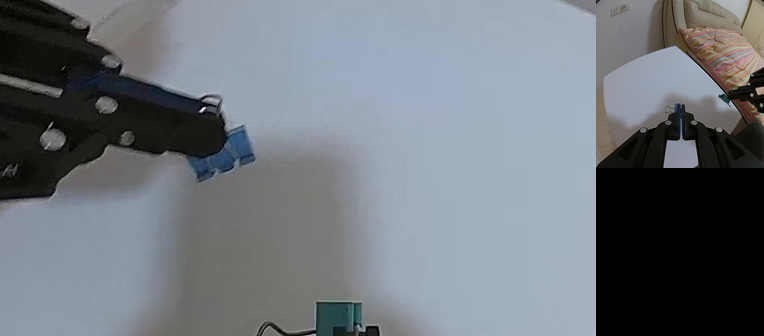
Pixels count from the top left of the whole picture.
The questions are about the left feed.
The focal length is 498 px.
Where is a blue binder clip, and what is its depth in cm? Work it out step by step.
Position in the image: (228, 157)
Opposite edges: (192, 168), (251, 141)
Apparent size = sqrt((251 - 192)^2 + (168 - 141)^2) = 65 px
Actual size ≈ 2.6 cm
Depth = focal length * actual size / apparent size = 498 * 2.6 / 65 = 19.9 cm
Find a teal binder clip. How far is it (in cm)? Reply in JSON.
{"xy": [324, 329], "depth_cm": 13.0}
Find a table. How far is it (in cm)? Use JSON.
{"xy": [429, 116], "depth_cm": 25.8}
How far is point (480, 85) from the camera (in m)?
0.27
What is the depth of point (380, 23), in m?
0.30
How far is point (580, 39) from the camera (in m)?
0.28
